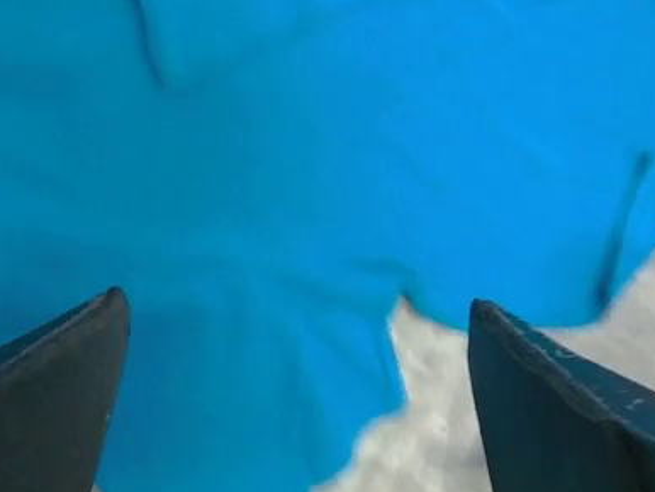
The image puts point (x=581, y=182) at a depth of 49.2 cm.
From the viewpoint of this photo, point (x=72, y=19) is 26.2 cm away.
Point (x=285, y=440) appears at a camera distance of 35.6 cm.
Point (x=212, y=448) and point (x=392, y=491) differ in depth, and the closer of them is point (x=212, y=448).
